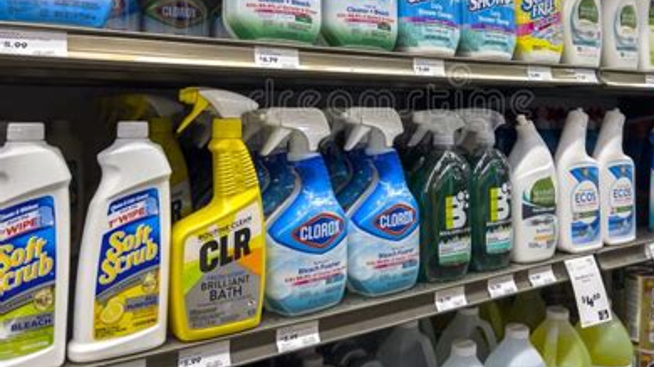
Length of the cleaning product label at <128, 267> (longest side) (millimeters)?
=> about 162 mm
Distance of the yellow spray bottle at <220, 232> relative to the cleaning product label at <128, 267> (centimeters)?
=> about 11.0 cm
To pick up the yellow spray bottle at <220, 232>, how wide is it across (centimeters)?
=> about 10.3 cm
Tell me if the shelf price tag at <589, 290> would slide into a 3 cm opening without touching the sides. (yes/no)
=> no
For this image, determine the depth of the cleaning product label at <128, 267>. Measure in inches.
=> about 37.5 in
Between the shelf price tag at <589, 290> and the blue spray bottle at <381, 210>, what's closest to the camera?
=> the blue spray bottle
